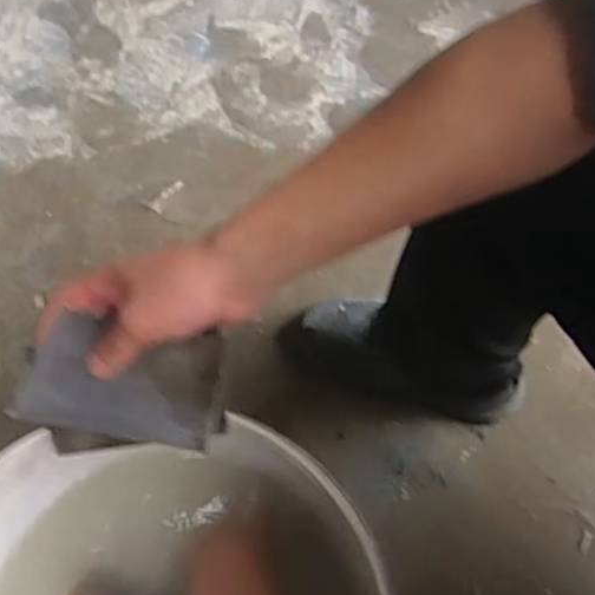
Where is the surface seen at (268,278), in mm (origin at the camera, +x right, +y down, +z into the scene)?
(-17, -12, 409)

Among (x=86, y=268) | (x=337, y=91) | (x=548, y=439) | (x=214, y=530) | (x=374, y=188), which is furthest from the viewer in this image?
(x=337, y=91)

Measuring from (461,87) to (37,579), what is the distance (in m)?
0.46

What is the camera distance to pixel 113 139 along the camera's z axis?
1.05 meters

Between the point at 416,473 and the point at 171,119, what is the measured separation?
63.8 cm

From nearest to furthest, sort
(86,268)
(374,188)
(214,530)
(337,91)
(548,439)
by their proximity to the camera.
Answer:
(374,188) < (214,530) < (548,439) < (86,268) < (337,91)

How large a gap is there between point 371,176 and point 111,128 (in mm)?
797

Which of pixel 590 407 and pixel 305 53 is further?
pixel 305 53

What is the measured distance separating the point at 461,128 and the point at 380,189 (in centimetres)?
5.1

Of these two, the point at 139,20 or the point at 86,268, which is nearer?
the point at 86,268

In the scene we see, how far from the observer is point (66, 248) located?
97.4 cm

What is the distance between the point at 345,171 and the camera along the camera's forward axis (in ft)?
1.20

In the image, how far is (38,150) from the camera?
3.451 ft

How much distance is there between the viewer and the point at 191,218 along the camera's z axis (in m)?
0.99

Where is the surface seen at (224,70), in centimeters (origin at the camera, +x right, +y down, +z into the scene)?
(-11.6, -36.3, 110.3)

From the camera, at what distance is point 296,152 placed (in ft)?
3.42

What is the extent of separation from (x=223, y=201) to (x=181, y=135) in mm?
149

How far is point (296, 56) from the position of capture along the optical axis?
3.678ft

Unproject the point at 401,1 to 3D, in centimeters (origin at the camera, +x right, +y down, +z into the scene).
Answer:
(17.9, -50.6, 117.9)

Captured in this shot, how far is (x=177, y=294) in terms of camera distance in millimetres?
406

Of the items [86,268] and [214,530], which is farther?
[86,268]

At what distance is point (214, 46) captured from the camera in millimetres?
1127

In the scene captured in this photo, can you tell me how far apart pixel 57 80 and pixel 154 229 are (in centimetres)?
33.1
